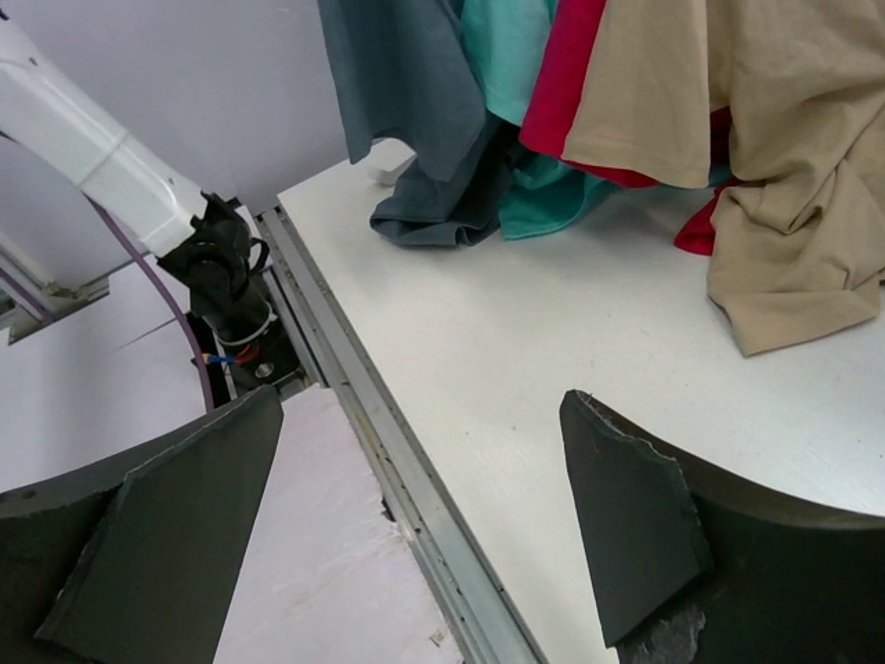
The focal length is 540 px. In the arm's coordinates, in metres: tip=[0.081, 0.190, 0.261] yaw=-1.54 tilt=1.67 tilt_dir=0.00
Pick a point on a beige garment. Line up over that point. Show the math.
Beige garment: at (797, 65)
Going straight down, the gripper lands at: (545, 657)
Gap right in the image ~ 0.260 m
Gap up in the image ~ 0.344 m
Image right, in the arm's axes = (cos(yaw), sin(yaw)) = (cos(-1.54), sin(-1.54)) = (0.031, -1.000)
Image up, in the arm's axes = (-sin(yaw), cos(yaw)) = (1.000, 0.031)
Move = gap right * image right + gap up * image up = 0.260 * (0.031, -1.000) + 0.344 * (1.000, 0.031) = (0.352, -0.249) m
Target = tip + move = (0.081, 0.190) + (0.352, -0.249) = (0.433, -0.059) m
Length of the move = sqrt(0.352**2 + (-0.249)**2) = 0.431 m
Lined up before the move (within 0.02 m)? 0.431 >= 0.02, so no
